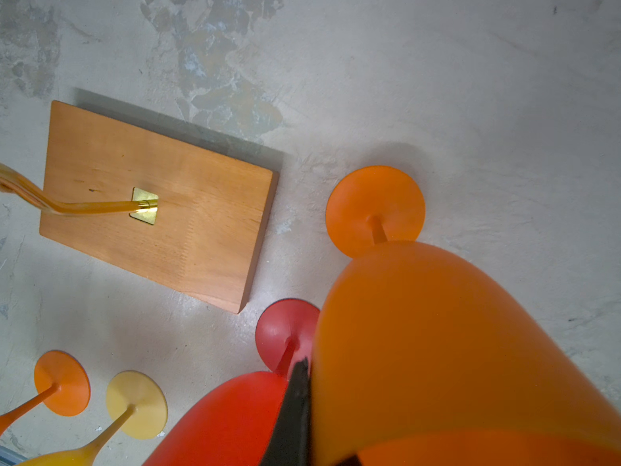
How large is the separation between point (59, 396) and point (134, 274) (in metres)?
0.197

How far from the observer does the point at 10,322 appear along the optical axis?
308 mm

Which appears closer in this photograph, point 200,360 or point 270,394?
point 270,394

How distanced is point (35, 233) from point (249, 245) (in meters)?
0.251

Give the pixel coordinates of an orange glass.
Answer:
(447, 344)

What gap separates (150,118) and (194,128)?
0.045 m

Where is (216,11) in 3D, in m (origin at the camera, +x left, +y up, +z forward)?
(0.079, 0.173, 0.219)

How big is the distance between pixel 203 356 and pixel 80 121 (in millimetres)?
231

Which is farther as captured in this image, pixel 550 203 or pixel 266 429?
pixel 550 203

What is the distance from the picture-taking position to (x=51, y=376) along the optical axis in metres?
0.305

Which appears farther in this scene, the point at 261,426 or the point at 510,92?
the point at 510,92

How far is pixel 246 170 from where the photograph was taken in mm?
213

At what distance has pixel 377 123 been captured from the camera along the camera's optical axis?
0.211m

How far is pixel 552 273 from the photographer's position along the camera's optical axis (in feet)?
0.678

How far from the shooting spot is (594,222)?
197 millimetres

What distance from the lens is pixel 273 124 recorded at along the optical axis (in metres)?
0.225

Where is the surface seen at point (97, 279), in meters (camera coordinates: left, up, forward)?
(0.223, -0.045, 0.278)

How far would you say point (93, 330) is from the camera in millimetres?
289
